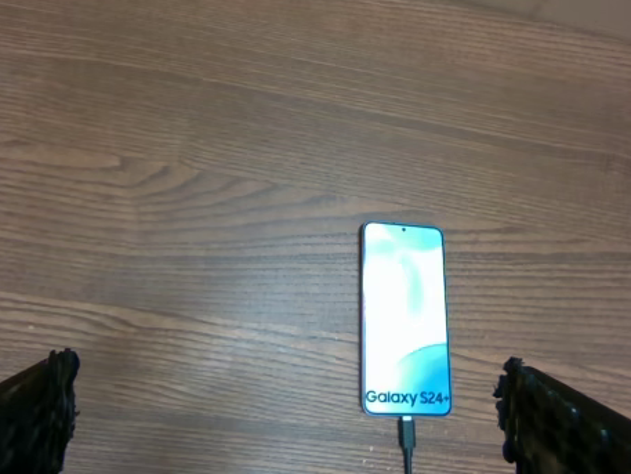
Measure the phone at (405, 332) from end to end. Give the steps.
True size ≈ 15.6 cm
Edges: (404, 224), (406, 414)
Size in the image = √((406 − 404)² + (414 − 224)²) = 190 px
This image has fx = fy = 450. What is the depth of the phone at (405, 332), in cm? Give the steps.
Depth = focal length × true size ÷ size in the image = 450 × 15.6 ÷ 190 = 36.9 cm
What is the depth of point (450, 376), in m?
0.373
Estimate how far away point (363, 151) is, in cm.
41.9
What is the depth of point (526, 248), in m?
0.422
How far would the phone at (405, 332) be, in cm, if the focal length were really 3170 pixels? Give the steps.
Depth = focal length × true size ÷ size in the image = 3170 × 15.6 ÷ 190 = 260.3 cm
